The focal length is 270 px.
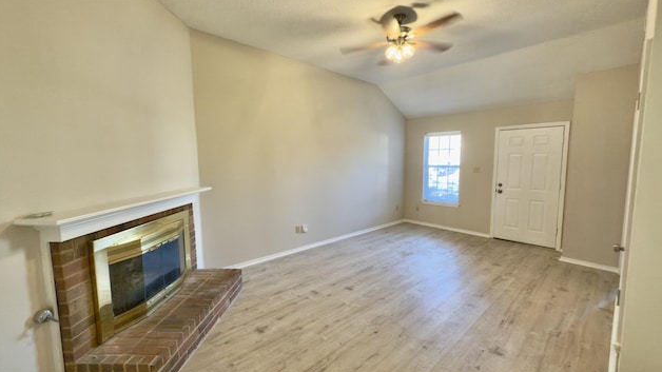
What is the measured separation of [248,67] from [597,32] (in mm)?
3996

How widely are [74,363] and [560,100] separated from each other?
6.16 metres

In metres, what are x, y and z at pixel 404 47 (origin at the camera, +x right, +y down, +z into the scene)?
(0.69, -1.30, 2.54)

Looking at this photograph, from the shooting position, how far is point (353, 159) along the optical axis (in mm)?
4941

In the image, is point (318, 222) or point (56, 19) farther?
point (318, 222)

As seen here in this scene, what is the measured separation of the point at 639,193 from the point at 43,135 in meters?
2.86

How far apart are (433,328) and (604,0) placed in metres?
3.24

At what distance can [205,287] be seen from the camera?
260 centimetres

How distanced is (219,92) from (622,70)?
194 inches

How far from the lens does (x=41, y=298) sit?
1514mm

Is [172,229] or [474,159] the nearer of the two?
[172,229]

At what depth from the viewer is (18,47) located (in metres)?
1.40

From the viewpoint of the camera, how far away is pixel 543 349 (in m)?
2.06

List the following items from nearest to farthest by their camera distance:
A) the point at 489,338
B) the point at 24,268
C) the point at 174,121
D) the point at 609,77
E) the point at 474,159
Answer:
the point at 24,268, the point at 489,338, the point at 174,121, the point at 609,77, the point at 474,159

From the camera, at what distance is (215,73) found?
3.16m

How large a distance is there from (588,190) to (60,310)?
17.9 ft

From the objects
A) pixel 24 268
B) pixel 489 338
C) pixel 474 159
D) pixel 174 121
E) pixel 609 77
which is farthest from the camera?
pixel 474 159

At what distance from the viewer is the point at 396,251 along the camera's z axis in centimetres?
427

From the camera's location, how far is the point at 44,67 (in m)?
1.52

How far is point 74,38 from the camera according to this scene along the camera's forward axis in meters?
1.68

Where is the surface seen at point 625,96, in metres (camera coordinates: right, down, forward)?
(3.61, -1.10, 3.29)

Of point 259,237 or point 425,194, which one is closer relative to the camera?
point 259,237

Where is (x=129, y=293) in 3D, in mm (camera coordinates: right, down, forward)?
(-1478, 788, 2001)
